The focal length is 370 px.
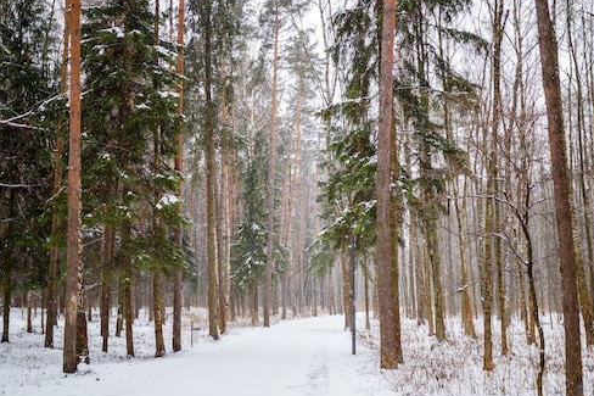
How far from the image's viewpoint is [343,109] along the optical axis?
36.4 feet

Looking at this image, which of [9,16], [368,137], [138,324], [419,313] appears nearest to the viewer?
[368,137]

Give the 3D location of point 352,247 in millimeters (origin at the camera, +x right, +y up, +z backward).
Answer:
(1677, -1499, -11033)

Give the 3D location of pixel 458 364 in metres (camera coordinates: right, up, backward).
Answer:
(3.89, -4.01, -8.55)

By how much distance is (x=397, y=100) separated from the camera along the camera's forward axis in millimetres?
11205

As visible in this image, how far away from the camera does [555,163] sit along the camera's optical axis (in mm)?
4841

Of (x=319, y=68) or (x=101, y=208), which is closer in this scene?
(x=101, y=208)

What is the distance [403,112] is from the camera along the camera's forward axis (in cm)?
1118

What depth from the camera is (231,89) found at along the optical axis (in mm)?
16780

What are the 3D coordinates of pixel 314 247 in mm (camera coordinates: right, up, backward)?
(1098, -2982, -22062)

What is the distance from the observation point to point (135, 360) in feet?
38.0

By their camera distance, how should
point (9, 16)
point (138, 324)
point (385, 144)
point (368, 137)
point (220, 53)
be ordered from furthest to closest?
point (138, 324) > point (220, 53) > point (9, 16) > point (368, 137) > point (385, 144)

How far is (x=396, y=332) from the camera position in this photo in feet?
29.9

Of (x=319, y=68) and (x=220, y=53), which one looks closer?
(x=220, y=53)

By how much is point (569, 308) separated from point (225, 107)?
19271 mm

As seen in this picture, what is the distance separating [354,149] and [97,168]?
23.8 ft

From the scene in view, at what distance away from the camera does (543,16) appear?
5098mm

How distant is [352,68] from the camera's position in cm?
1149

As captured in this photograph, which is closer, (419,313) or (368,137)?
(368,137)

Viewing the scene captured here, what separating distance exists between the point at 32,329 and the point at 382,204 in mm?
19093

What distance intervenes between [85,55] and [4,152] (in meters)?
4.54

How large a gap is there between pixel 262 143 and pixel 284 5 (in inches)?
391

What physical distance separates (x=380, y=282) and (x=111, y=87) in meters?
9.95
